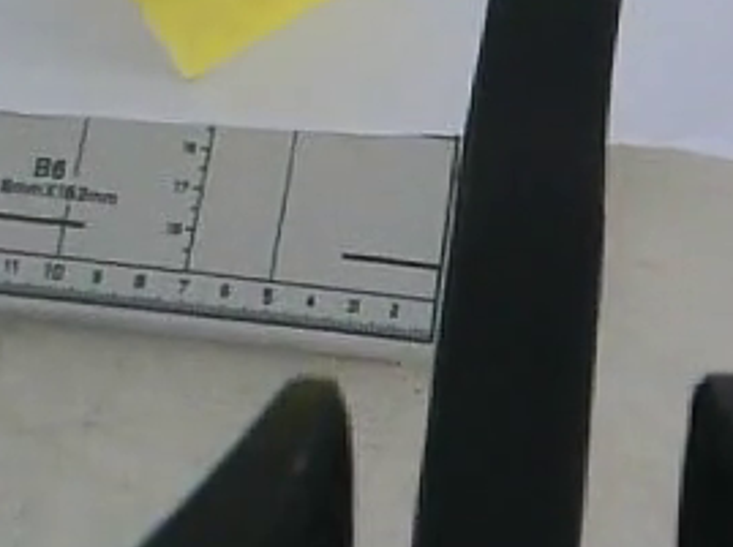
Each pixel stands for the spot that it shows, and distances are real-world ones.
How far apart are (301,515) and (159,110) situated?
248 millimetres

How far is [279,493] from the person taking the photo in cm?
9.7

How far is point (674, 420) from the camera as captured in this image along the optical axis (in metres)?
0.348

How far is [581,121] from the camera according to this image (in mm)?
157

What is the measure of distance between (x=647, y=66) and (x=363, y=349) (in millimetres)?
111

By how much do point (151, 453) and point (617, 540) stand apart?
120 millimetres

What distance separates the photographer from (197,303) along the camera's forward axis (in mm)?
324

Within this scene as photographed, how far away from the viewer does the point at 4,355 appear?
364 mm

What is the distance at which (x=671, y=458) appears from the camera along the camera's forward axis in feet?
1.138

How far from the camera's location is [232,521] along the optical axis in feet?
0.308

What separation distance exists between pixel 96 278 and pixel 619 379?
0.133 metres

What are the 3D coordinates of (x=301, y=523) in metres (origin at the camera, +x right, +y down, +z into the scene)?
(-0.004, 0.017, 0.095)

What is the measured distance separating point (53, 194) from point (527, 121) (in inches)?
7.74

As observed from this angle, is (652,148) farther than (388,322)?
Yes

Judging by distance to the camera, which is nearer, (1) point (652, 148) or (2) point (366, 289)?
(2) point (366, 289)

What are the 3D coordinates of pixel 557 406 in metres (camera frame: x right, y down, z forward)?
(0.020, 0.014, 0.145)

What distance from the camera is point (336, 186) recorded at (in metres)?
0.326

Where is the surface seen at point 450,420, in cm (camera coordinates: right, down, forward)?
(0.9, 1.5, 14.5)

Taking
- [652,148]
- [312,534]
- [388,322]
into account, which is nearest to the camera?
[312,534]

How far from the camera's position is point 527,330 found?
0.148m

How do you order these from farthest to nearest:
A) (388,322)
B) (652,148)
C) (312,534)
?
(652,148)
(388,322)
(312,534)
